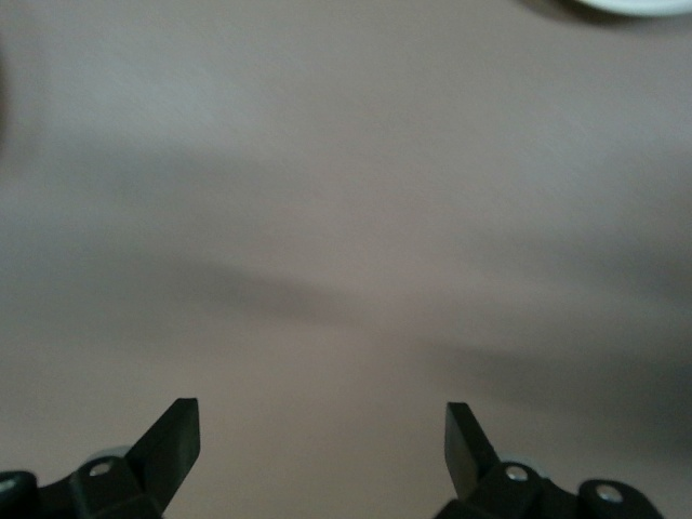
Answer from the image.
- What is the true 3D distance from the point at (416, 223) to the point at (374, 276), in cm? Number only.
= 4.8
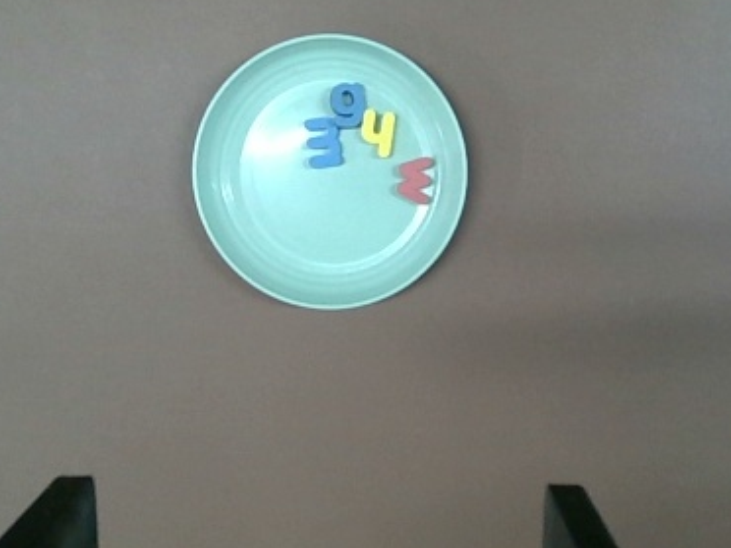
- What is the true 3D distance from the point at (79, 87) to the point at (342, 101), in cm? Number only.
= 20.1
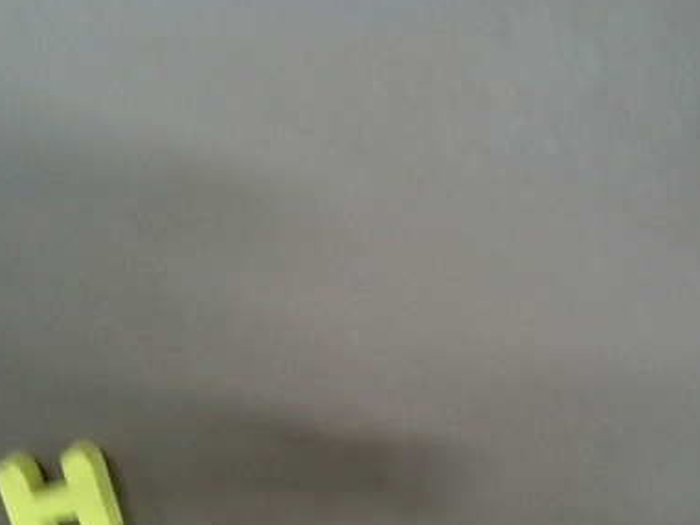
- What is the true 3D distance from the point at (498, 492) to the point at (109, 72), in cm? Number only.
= 17.2
